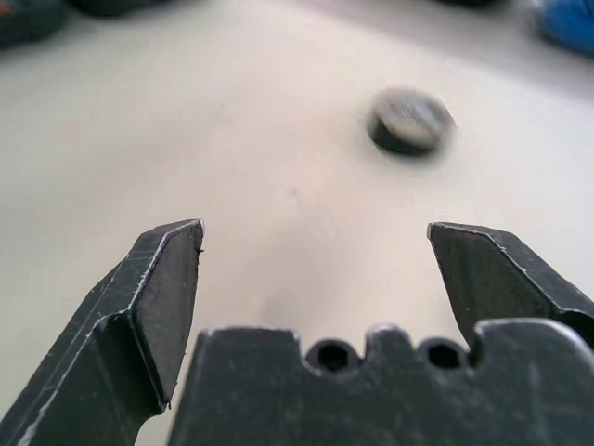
What depth does the camera see the surface at (182, 276) at?
Answer:
0.084 metres
What depth does the camera see the surface at (183, 320) at?
Answer:
0.081 metres
What depth does the camera see the surface at (151, 325) at?
Answer:
0.065 metres
What depth does the camera see the surface at (85, 334) at?
Answer:
0.056 metres
